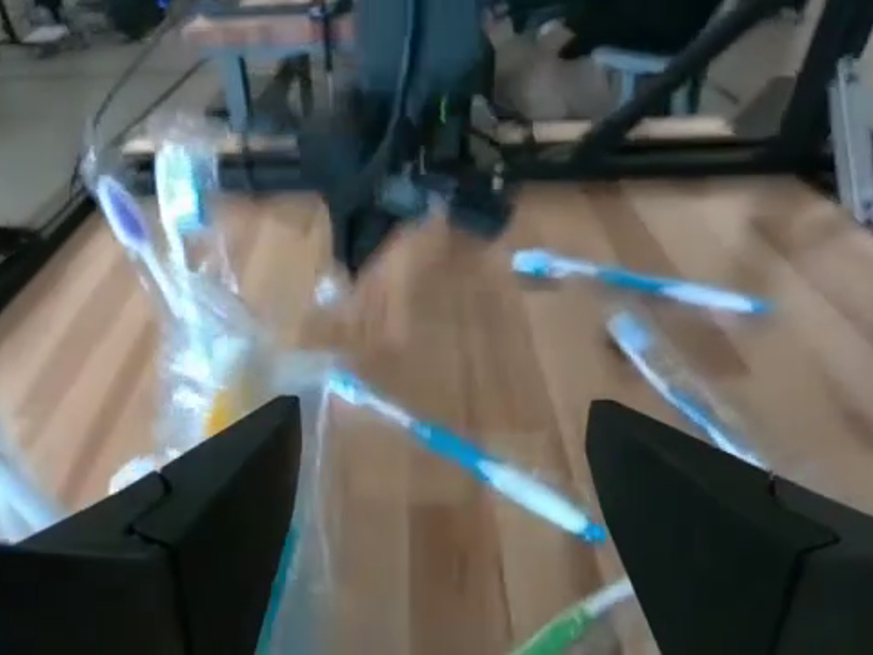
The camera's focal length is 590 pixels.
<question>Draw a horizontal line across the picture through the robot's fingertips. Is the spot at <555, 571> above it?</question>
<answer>no</answer>
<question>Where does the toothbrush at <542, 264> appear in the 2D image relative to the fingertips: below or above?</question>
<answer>above</answer>
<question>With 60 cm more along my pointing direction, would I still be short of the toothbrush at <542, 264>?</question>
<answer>no</answer>
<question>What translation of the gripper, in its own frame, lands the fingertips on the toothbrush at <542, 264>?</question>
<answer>11.1 cm to the right, 5.6 cm down and 37.3 cm forward</answer>
